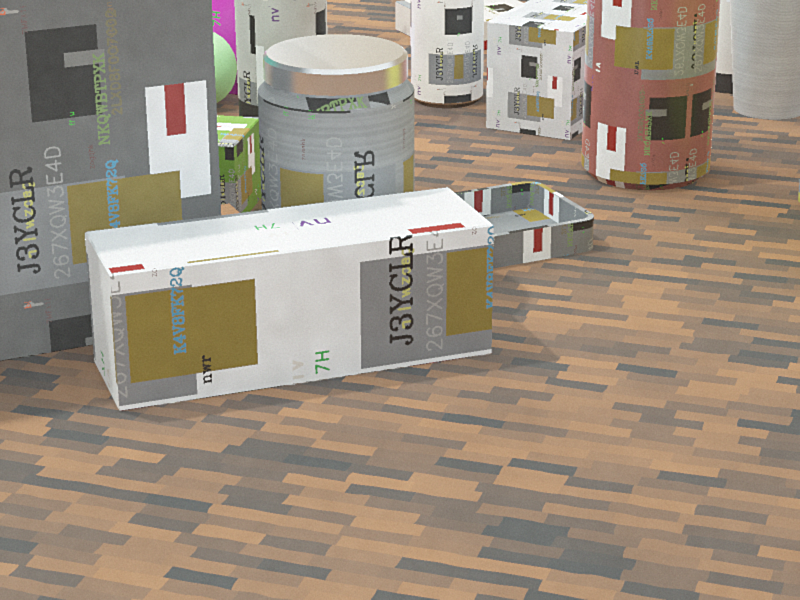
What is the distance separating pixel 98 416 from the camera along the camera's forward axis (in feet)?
2.832

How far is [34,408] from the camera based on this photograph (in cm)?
87.1

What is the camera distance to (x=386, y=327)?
0.900 meters

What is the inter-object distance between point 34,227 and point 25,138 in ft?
0.151

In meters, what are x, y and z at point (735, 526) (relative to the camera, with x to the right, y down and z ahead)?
(0.140, 0.094, 0.764)

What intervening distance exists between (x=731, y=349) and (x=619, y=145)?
0.827 ft

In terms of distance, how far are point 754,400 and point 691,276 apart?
6.32 inches

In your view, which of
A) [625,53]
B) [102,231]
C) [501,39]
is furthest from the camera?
[501,39]

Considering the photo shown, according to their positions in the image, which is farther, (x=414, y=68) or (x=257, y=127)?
(x=414, y=68)

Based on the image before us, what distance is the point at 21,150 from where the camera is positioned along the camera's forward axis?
887mm

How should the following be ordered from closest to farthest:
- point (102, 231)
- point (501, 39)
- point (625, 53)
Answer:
1. point (102, 231)
2. point (625, 53)
3. point (501, 39)

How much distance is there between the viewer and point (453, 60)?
1.314 m

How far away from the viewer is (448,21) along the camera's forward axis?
1.303m

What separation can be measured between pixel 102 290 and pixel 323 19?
15.02 inches

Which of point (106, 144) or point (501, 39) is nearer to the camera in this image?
point (106, 144)

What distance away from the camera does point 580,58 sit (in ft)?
4.094

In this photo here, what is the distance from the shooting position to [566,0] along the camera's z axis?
4.298 ft

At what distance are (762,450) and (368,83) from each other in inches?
10.57

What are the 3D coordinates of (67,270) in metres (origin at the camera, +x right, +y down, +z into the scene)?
(-0.167, -0.015, 0.919)

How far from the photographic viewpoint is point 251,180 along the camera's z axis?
1.123 metres

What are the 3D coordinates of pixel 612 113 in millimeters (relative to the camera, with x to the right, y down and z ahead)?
(133, -116, 1146)

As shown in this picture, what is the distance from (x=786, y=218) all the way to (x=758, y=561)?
0.415 metres
